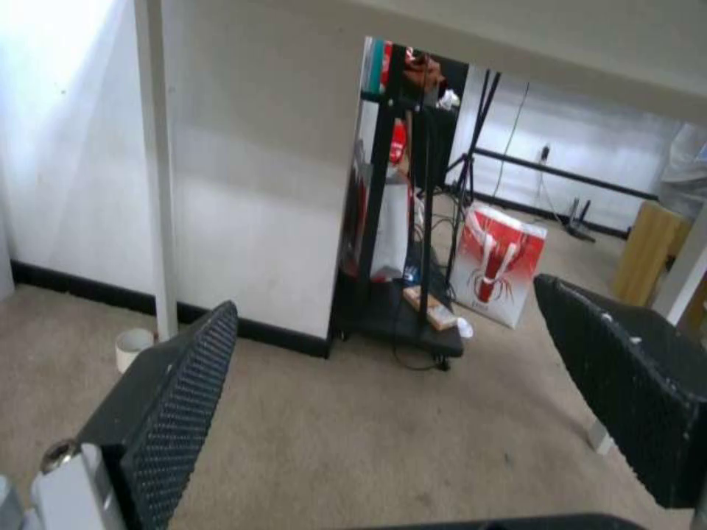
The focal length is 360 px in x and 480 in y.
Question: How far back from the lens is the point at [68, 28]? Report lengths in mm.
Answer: Close to 808 mm.

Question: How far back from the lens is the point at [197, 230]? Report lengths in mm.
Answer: Close to 947 mm.

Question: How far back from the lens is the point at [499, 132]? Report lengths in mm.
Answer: Close to 2811 mm.

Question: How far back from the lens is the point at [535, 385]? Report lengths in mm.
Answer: Close to 1167 mm.

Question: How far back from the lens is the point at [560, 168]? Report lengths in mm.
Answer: Close to 2870 mm.

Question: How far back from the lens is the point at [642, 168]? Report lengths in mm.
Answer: Close to 2811 mm.

